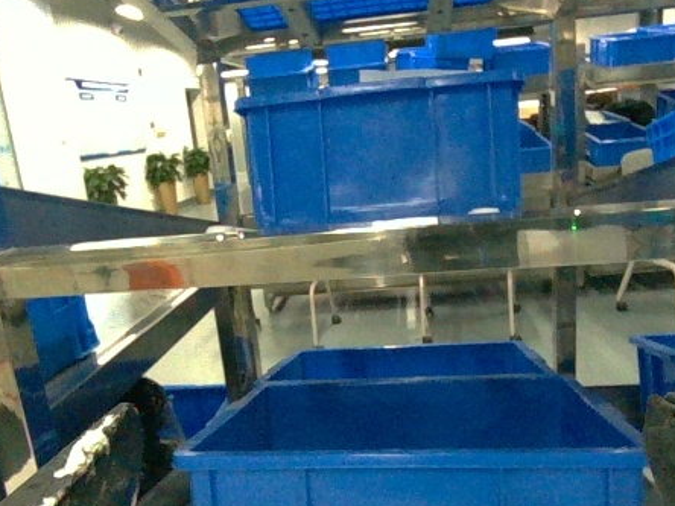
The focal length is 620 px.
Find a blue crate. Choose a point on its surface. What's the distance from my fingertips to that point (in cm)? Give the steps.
Where the fingertips would meet: at (398, 419), depth ≈ 10.0 cm
Blue crate: at (467, 497), depth ≈ 58.5 cm
Ahead = object depth - fingertip depth = 58.5 - 10.0 = 48.5 cm
Right of the fingertips ≈ 10.9 cm
Down from the fingertips ≈ 18.6 cm
Distance = √(ahead² + right² + down²) = √(48.5² + 10.9² + 18.6²) = 53.1 cm
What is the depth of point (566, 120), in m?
1.061
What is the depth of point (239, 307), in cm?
128.0
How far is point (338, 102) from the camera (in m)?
0.752
